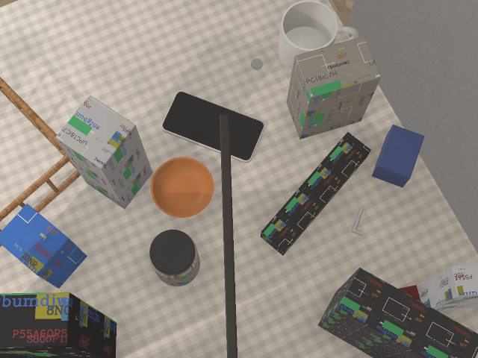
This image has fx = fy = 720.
The mug at pixel (308, 30) sits 1.164 meters from the camera.
The camera is separated from the box at pixel (41, 246) by 0.936 meters.
The distance from the camera to the spot at (477, 37) exceeds that to the spot at (10, 88) by 0.295 meters.
The distance from the camera to the spot at (54, 150) comes out to 1.106 meters.
The image puts the bowl at pixel (182, 187) at a depth of 1.086 meters.
As far as I can tell, the spot at (341, 109) is 1.040 meters from the camera.
The spot at (166, 181) appears at a camera distance of 1.087 meters.
